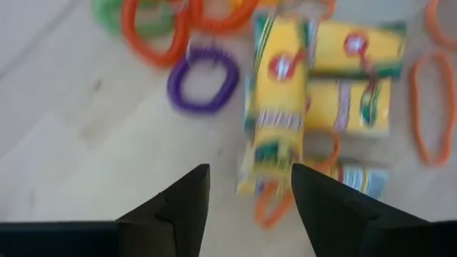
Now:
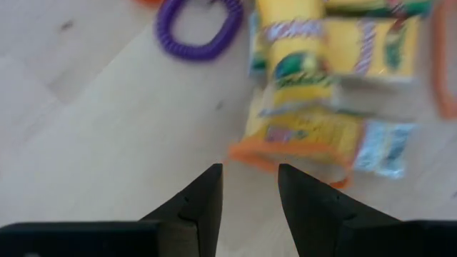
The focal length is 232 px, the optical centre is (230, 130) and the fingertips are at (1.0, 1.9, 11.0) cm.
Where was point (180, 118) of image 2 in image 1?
[185, 162]
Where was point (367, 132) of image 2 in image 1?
[345, 177]
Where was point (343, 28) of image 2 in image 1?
[325, 91]
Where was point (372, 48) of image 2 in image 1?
[350, 106]
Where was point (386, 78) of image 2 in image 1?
[365, 132]
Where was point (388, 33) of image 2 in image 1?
[364, 93]
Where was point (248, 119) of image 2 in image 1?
[241, 167]
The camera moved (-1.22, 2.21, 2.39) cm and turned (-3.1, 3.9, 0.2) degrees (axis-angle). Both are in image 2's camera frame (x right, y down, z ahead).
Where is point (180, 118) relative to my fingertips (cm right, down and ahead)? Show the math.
In image 1: (185, 162)
Lens distortion: small
With the camera's turn undone = (185, 162) rotated by (3.1, -3.9, -0.2) degrees = (169, 150)
Shift in y = 150 − 118 = 32 px
Pixels from centre = 150 − 130 = 20 px
Depth = (focal length × move down − pixels from centre × move ahead) ÷ shift = (232 × 2.21 − 20 × 2.39) ÷ 32 = (512.72 − 47.8) ÷ 32 = 464.92 ÷ 32 = 14.5 cm
Right of the camera = (x − centre x) × depth ÷ focal length = (180 − 230) × 14.5 ÷ 232 = -3.1 cm
Down from the camera = (y − centre y) × depth ÷ focal length = (118 − 130) × 14.5 ÷ 232 = -0.8 cm
Offset = (right, down, depth) − fingertips = (-3.1, -0.8, 14.5) − (1.0, 1.9, 11.0) = (-4.1, -2.7, 3.5) cm
Between the fingers? no
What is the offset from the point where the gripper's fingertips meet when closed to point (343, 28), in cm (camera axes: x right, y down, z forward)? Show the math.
In image 1: (325, 91)
Lens distortion: small
With the camera's turn undone = (325, 91) rotated by (3.1, -3.9, -0.2) degrees = (308, 79)
Shift in y = 79 − 28 = 51 px
Pixels from centre = 79 − 130 = -51 px
Depth = (focal length × move down − pixels from centre × move ahead) ÷ shift = (232 × 2.21 − (-51) × 2.39) ÷ 51 = (512.72 − (-121.89)) ÷ 51 = 634.61 ÷ 51 = 12.4 cm
Right of the camera ≈ 6.2 cm
Down from the camera ≈ -5.6 cm
Offset = (right, down, depth) − fingertips = (6.2, -5.6, 12.4) − (1.0, 1.9, 11.0) = (5.2, -7.5, 1.4) cm
Between the fingers? no
